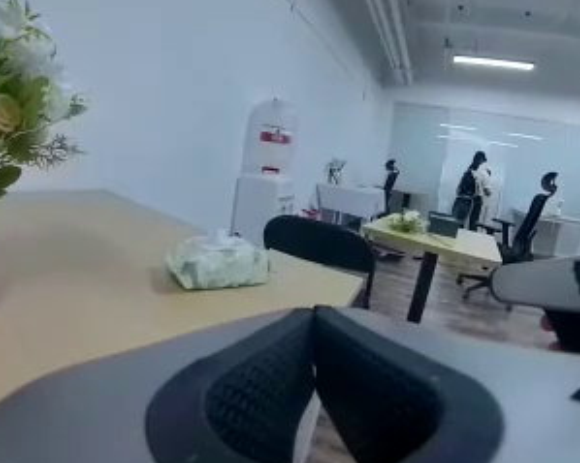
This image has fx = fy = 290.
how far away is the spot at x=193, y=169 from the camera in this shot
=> About 141.5 cm.
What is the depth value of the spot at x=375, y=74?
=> About 410.1 cm.
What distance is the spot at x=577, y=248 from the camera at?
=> About 361.0 cm.
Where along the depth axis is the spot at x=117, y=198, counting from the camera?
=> About 93.3 cm.
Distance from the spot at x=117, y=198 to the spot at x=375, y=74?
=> About 443.6 cm.
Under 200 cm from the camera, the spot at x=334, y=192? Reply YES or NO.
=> NO.
